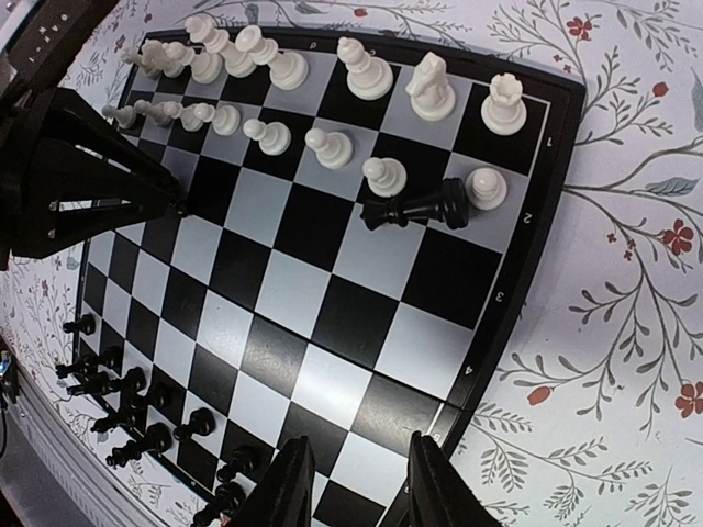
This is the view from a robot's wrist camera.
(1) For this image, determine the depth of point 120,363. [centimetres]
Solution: 21.7
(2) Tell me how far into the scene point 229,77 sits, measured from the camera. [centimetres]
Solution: 17.8
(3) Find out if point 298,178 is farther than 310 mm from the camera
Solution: No
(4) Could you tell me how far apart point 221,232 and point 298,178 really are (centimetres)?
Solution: 5.0
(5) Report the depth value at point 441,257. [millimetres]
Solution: 143
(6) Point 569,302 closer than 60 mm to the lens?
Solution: No
